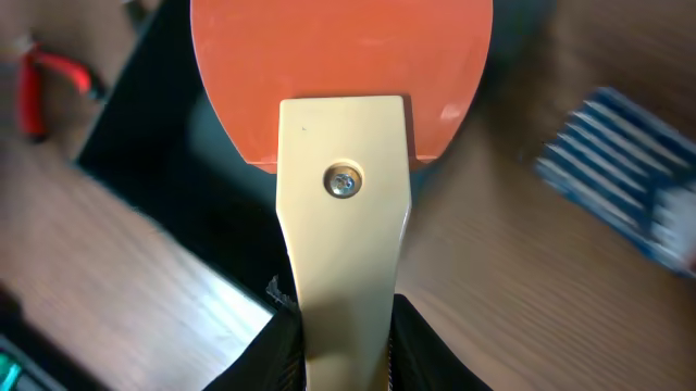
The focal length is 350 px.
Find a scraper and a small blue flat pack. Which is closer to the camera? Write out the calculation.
Scraper: pixel (343, 76), depth ≈ 7.8 cm
Small blue flat pack: pixel (625, 174), depth ≈ 24.7 cm
Depths: 7.8 < 24.7
Closer: scraper
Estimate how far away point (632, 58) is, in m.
0.249
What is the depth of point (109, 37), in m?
0.310
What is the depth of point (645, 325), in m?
0.244
